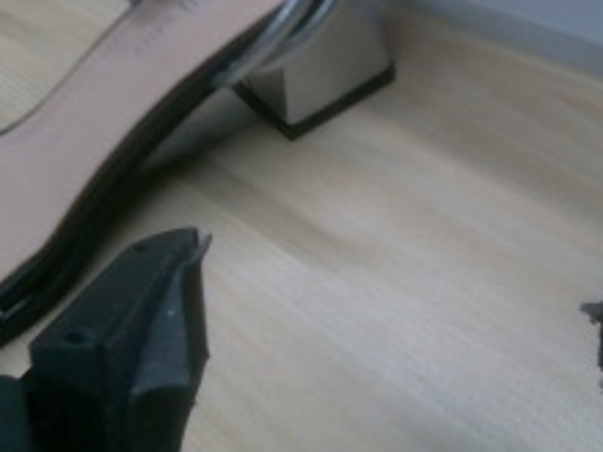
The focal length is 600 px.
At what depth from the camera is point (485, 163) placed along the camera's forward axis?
181 mm

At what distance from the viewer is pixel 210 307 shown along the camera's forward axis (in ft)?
0.57

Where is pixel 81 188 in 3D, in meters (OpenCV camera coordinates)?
(-0.065, -0.011, 0.183)

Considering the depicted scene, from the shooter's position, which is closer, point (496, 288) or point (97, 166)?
point (496, 288)

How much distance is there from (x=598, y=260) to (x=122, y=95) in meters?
0.14

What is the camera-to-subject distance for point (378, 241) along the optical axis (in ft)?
0.57

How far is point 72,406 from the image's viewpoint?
0.228 feet

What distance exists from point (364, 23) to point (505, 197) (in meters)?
0.07

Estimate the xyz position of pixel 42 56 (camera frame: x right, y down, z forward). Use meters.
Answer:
(-0.110, -0.072, 0.264)

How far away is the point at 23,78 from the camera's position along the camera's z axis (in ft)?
0.85

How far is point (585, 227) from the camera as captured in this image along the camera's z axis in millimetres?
161

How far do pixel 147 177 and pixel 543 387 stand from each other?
0.14m

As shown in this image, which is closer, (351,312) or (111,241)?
(351,312)

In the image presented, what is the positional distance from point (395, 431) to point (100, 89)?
0.13 metres

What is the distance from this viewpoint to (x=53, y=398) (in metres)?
0.07

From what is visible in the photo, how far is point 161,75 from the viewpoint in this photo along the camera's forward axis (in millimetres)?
178

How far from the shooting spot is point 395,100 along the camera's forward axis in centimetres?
20.5

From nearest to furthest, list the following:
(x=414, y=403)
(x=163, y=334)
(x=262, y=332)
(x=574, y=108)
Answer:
1. (x=163, y=334)
2. (x=414, y=403)
3. (x=262, y=332)
4. (x=574, y=108)

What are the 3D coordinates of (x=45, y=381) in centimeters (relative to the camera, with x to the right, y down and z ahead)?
(-2.9, 1.7, 7.0)

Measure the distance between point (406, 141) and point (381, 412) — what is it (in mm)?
88

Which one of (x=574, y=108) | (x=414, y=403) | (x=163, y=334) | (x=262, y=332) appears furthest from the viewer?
(x=574, y=108)

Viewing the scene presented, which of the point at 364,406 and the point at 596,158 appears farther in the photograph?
the point at 596,158

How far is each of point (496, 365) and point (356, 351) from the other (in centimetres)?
3.5
